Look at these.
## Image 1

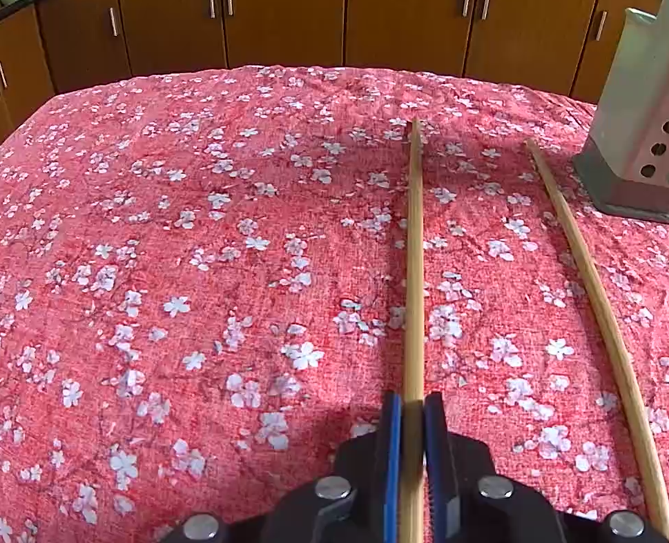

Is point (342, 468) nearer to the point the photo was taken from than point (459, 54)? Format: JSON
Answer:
{"result": true}
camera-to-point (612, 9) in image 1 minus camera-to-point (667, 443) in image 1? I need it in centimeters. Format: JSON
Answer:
{"result_cm": 81.9}
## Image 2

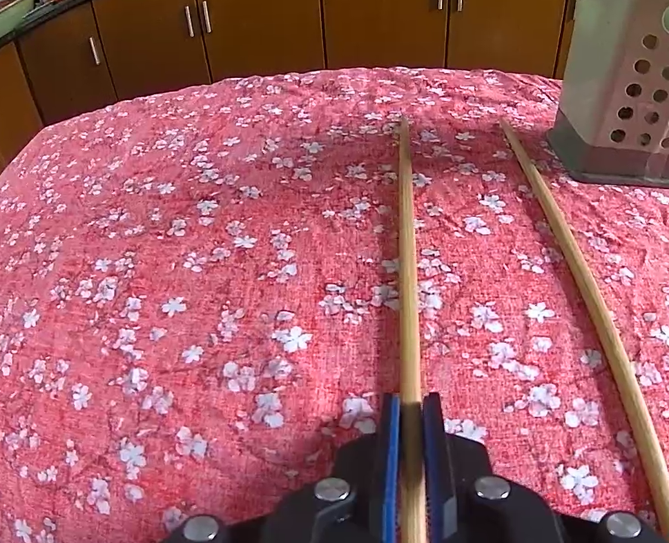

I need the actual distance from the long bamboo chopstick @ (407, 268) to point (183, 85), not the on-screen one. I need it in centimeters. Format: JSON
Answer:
{"result_cm": 140.3}
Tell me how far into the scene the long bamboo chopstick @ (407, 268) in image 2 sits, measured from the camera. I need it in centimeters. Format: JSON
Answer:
{"result_cm": 16.3}
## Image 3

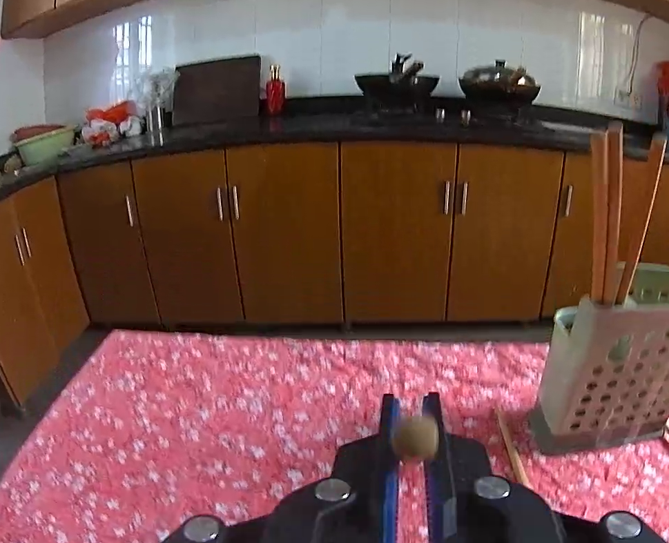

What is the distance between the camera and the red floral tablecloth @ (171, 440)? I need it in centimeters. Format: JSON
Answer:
{"result_cm": 32.8}
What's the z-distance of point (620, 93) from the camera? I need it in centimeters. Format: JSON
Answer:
{"result_cm": 159.1}
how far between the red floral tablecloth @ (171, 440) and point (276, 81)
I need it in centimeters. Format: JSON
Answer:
{"result_cm": 168.3}
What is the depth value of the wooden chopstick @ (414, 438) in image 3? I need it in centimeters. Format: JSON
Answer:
{"result_cm": 8.6}
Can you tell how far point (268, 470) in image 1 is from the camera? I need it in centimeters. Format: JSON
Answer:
{"result_cm": 11.5}
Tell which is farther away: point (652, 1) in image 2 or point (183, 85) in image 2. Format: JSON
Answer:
{"result": "point (183, 85) in image 2"}
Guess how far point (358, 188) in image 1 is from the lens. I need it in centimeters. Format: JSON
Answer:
{"result_cm": 20.5}
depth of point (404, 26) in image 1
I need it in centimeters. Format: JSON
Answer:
{"result_cm": 112.3}
